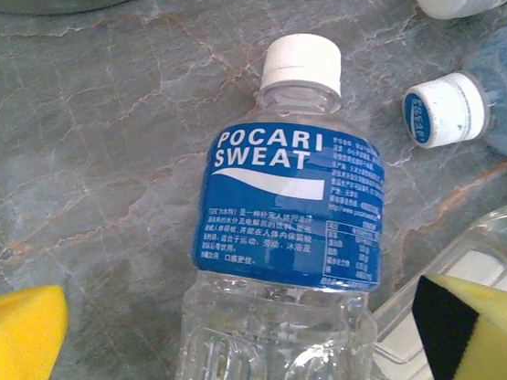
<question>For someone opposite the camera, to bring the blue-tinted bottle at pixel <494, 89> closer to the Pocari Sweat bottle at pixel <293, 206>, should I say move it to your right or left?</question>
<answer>Right</answer>
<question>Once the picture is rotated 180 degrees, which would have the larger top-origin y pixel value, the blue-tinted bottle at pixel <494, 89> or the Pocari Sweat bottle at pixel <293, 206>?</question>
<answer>The blue-tinted bottle</answer>
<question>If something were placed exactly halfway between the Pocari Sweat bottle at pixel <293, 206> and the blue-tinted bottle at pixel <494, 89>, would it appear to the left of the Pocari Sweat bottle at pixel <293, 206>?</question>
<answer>No</answer>
